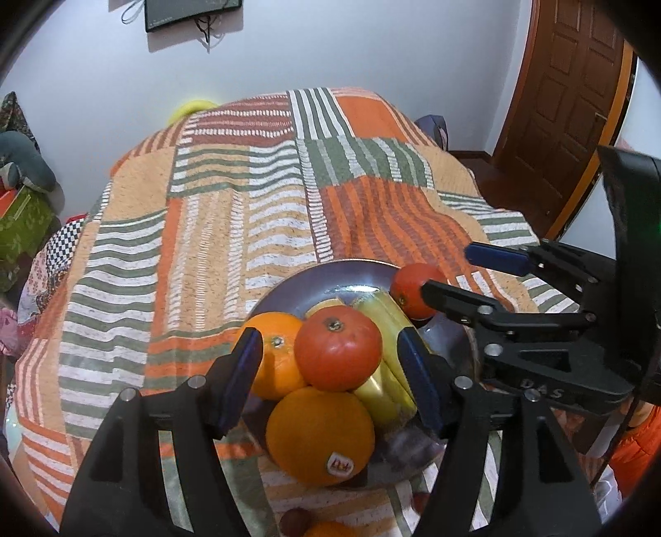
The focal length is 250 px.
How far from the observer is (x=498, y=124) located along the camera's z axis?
4.845 ft

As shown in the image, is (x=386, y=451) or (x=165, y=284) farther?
(x=165, y=284)

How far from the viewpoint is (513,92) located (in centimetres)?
118.8

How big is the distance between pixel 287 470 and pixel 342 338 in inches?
3.36

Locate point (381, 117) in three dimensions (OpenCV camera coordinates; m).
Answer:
(0.105, -0.308, 0.454)

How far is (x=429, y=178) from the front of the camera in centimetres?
37.8

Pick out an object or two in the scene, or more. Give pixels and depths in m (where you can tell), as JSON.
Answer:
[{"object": "red tomato", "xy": [337, 349], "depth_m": 0.123}, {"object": "striped bedspread", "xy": [248, 206], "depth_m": 0.305}, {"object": "dark round plate", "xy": [289, 289], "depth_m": 0.220}, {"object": "wooden door", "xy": [566, 104]}]

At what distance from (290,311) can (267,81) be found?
44.56 inches

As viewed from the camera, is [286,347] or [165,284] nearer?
[286,347]

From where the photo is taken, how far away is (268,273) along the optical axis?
23.4 centimetres

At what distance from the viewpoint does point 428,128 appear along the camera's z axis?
3.788 feet

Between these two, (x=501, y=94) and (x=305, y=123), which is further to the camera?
(x=501, y=94)

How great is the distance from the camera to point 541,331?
85 mm

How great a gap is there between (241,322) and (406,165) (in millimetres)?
327

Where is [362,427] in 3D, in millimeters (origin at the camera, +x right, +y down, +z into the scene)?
(18, 92, 123)

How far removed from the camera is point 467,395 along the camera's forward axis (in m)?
0.06

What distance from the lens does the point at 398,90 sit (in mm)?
1124

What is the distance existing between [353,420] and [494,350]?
8.6 centimetres
